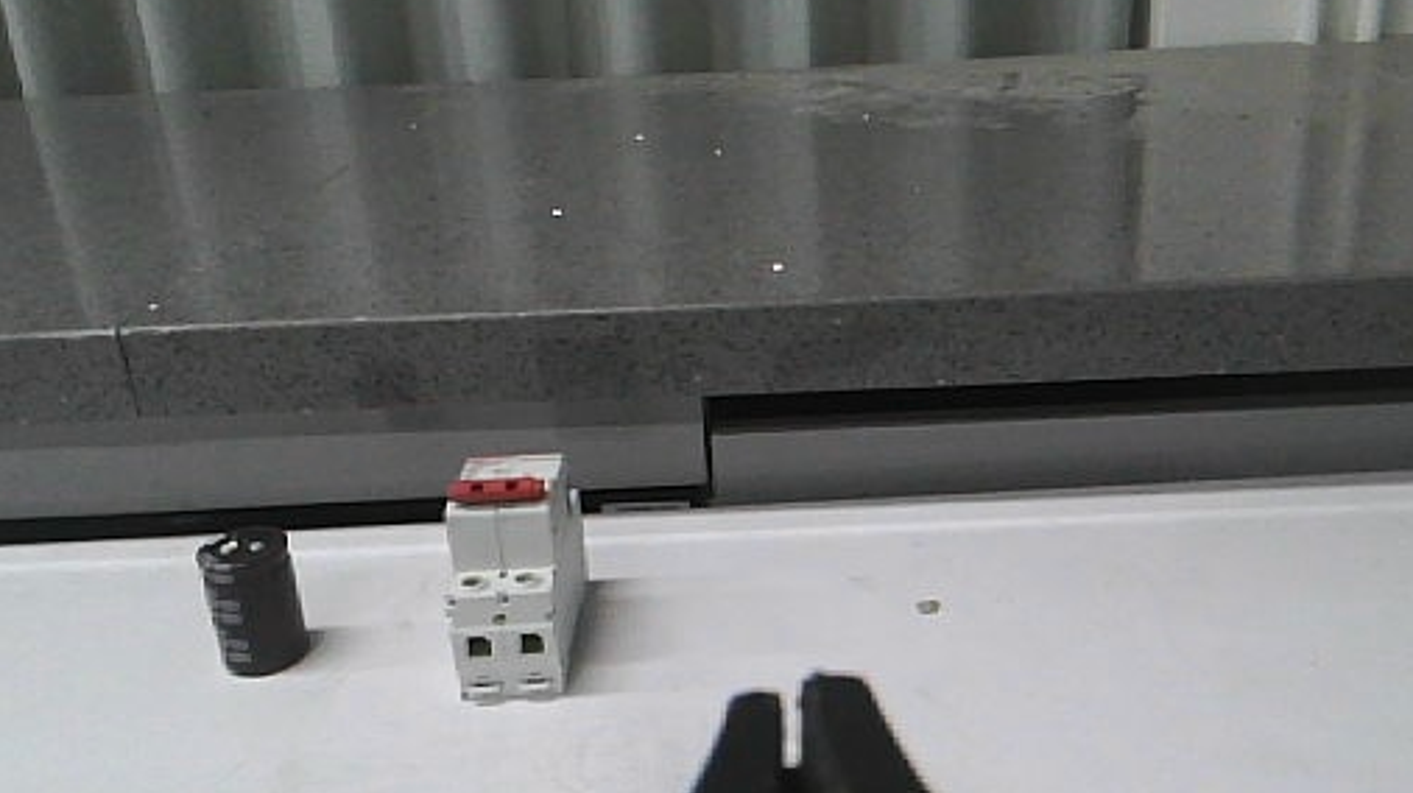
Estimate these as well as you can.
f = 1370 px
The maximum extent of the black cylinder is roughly 54 mm.
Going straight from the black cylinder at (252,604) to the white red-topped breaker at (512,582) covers 98 mm.
